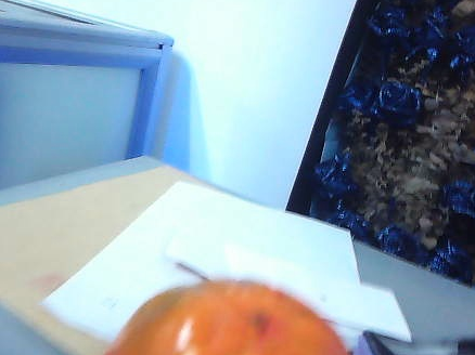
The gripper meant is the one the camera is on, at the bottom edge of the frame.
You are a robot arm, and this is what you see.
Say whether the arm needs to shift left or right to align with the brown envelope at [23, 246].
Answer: left
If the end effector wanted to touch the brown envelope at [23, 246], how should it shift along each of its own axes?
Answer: left: 0.099 m, down: 0.109 m, forward: 0.141 m
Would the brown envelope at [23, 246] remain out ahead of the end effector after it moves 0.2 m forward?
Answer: nope
